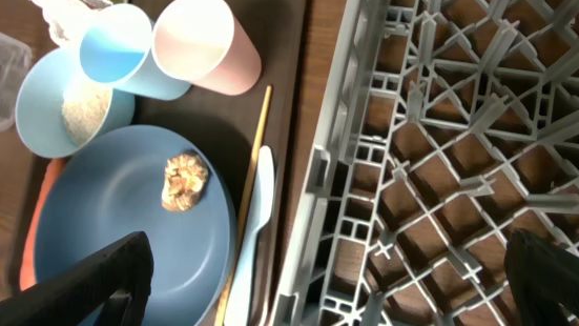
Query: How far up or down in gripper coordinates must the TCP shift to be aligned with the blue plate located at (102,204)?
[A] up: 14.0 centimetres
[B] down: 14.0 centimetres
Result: [B] down: 14.0 centimetres
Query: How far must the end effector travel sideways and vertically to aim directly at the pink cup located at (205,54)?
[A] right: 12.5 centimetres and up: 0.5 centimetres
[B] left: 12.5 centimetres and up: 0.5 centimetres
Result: [B] left: 12.5 centimetres and up: 0.5 centimetres
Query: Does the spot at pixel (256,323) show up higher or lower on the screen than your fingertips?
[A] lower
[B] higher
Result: [A] lower
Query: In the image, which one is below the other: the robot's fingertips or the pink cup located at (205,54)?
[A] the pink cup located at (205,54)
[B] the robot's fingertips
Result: [B] the robot's fingertips
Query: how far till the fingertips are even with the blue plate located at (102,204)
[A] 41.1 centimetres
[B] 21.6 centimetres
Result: [B] 21.6 centimetres
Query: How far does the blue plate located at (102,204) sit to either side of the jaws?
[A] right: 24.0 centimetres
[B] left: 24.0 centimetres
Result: [B] left: 24.0 centimetres
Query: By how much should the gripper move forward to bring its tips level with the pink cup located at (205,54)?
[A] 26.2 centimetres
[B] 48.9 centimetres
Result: [A] 26.2 centimetres
